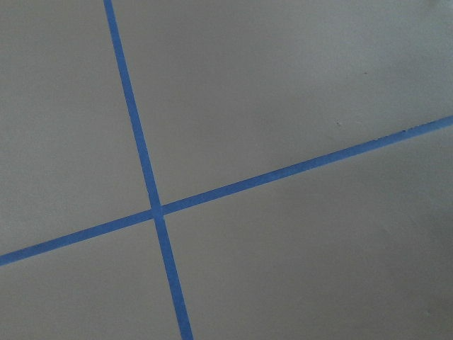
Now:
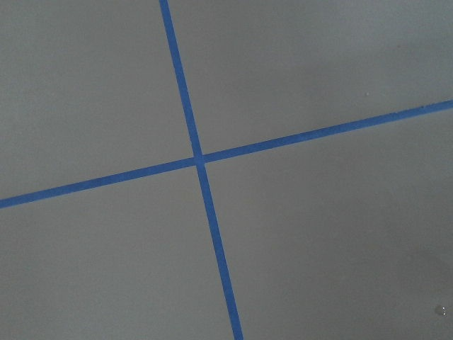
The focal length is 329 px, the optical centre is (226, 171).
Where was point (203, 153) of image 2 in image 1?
[162, 204]
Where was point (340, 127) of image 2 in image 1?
[315, 161]
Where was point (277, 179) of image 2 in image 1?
[250, 226]
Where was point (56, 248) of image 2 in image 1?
out of view
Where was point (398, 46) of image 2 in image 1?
[365, 73]
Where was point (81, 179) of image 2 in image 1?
[22, 246]
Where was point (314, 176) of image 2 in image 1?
[293, 219]
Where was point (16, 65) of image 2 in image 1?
out of view
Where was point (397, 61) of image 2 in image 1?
[367, 88]
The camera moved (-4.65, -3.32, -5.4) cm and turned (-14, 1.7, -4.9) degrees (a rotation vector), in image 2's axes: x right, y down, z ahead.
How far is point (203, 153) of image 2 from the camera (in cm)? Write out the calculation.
In image 1: (162, 204)
Lens distortion: small
With the camera's turn undone = (162, 204) rotated by (14, -1.7, 4.9) degrees = (152, 117)
Disparity in x = 152 - 203 = -51 px
Pixels from centre = 152 - 226 = -74 px
Depth = (focal length * move right - pixels from centre * move ahead) / disparity = (329 * (-4.65) - (-74) * (-5.4)) / (-51) = (-1529.85 - 399.6) / (-51) = -1929.45 / (-51) = 37.8 cm
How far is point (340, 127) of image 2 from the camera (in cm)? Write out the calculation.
In image 1: (315, 161)
Lens distortion: small
With the camera's turn undone = (315, 161) rotated by (14, -1.7, 4.9) degrees = (312, 86)
Disparity in y = 86 - 127 = -41 px
Pixels from centre = 86 - 171 = -85 px
Depth = (focal length * move down - pixels from centre * move ahead) / disparity = (329 * (-3.32) - (-85) * (-5.4)) / (-41) = (-1092.28 - 459) / (-41) = -1551.28 / (-41) = 37.8 cm
